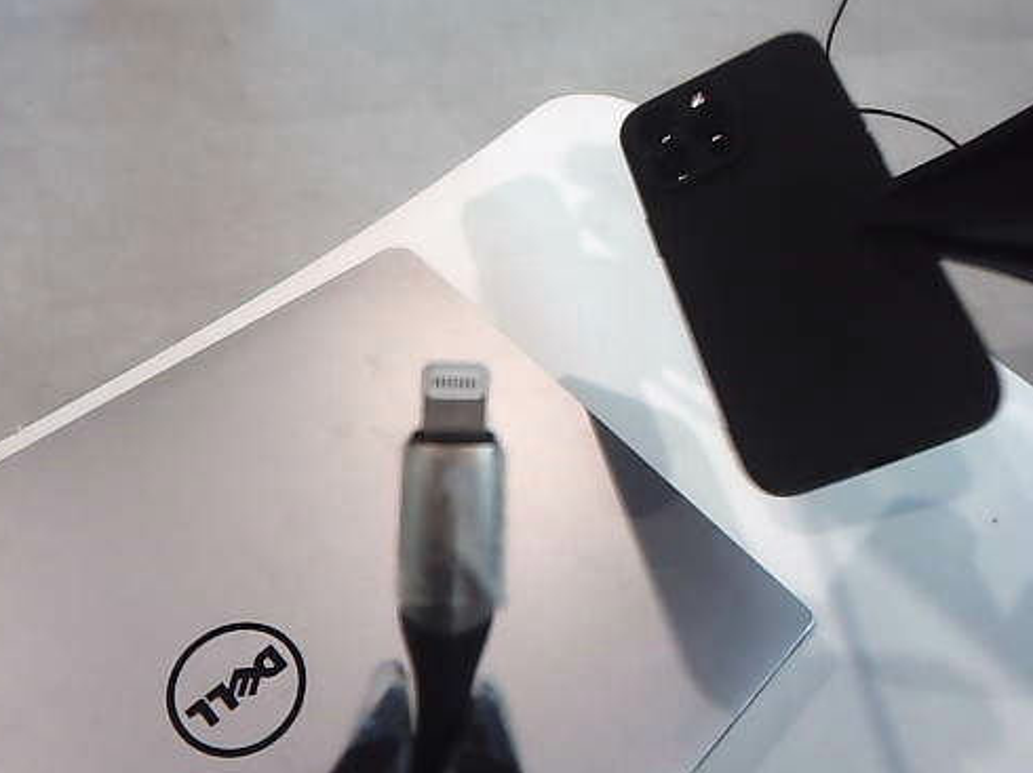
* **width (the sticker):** 4.0 cm
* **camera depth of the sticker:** 29.0 cm
